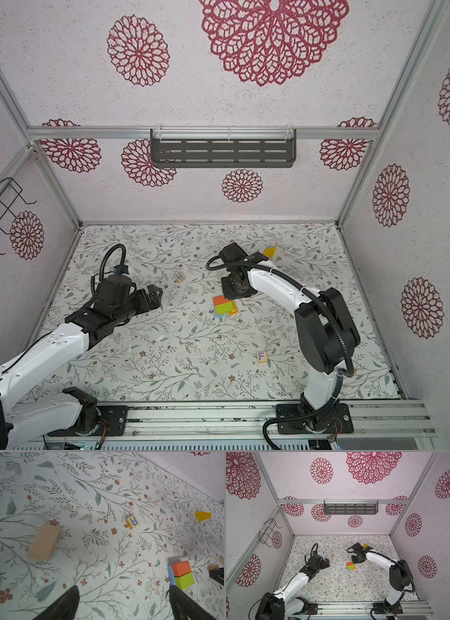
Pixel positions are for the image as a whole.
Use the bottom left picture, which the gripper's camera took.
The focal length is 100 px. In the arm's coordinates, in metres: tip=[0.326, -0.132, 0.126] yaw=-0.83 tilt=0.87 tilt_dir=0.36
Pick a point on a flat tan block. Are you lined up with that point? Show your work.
Flat tan block: pixel (43, 542)
Where the gripper would land if lowered vertically: (100, 581)
Offset right in the picture ~ -0.105 m
Offset up in the picture ~ 0.065 m
Picture right, in the arm's axes = (cos(yaw), sin(yaw)) = (cos(-0.83), sin(-0.83)) = (0.675, -0.738)
Picture up, in the arm's axes = (-sin(yaw), cos(yaw)) = (0.738, 0.675)
Move = offset right * picture right + offset up * picture up = -0.105 * (0.675, -0.738) + 0.065 * (0.738, 0.675) = (-0.023, 0.121) m
Target = tip + move = (0.326, -0.132) + (-0.023, 0.121) = (0.303, -0.011) m
Length of the move = sqrt((-0.023)**2 + 0.121**2) = 0.123 m
Lined up (within 0.02 m)? 0.123 >= 0.02, so no
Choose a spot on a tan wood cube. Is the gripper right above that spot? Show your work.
Tan wood cube: pixel (213, 567)
Where the gripper would land if lowered vertically: (100, 581)
Offset right in the picture ~ 0.257 m
Offset up in the picture ~ 0.024 m
Picture right, in the arm's axes = (cos(yaw), sin(yaw)) = (cos(-0.83), sin(-0.83)) = (0.675, -0.738)
Picture up, in the arm's axes = (-sin(yaw), cos(yaw)) = (0.738, 0.675)
Move = offset right * picture right + offset up * picture up = 0.257 * (0.675, -0.738) + 0.024 * (0.738, 0.675) = (0.191, -0.173) m
Target = tip + move = (0.326, -0.132) + (0.191, -0.173) = (0.517, -0.305) m
Length of the move = sqrt(0.191**2 + (-0.173)**2) = 0.258 m
Lined up (within 0.02 m)? 0.258 >= 0.02, so no
